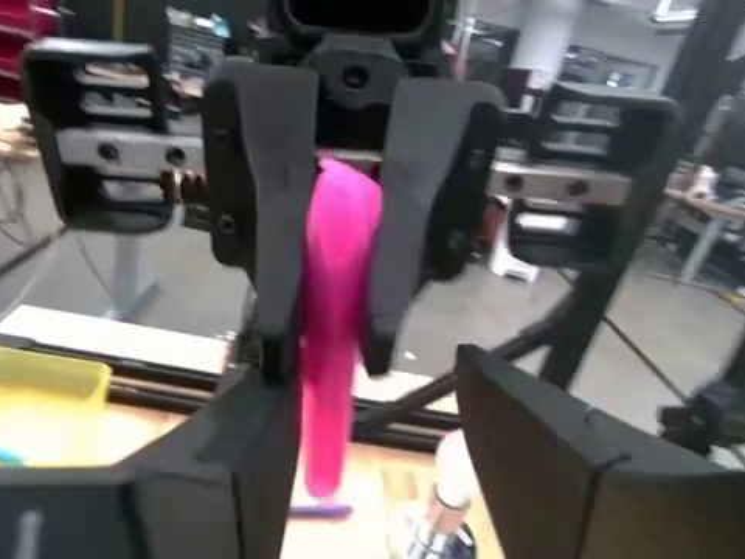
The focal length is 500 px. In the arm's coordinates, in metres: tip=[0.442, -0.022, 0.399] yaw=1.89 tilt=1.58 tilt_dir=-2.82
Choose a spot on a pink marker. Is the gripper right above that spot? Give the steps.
Pink marker: pixel (345, 207)
Spot straight below the gripper: (384, 371)
Gap right in the image ≈ -0.017 m
Gap up in the image ≈ -0.006 m (measured in the arm's xy plane; from this camera angle, the point appears above the landing spot)
Image right, in the arm's axes = (cos(yaw), sin(yaw)) = (cos(1.89), sin(1.89)) = (-0.314, 0.949)
Image up, in the arm's axes = (-sin(yaw), cos(yaw)) = (-0.949, -0.314)
Move = gap right × image right + gap up × image up = -0.017 × (-0.314, 0.949) + (-0.006) × (-0.949, -0.314) = (0.011, -0.014) m
New position = tip + move = (0.442, -0.022) + (0.011, -0.014) = (0.453, -0.036) m
Length of the move = √(0.011² + (-0.014)²) = 0.018 m
Lined up (within 0.02 m)? 0.018 < 0.02, so yes
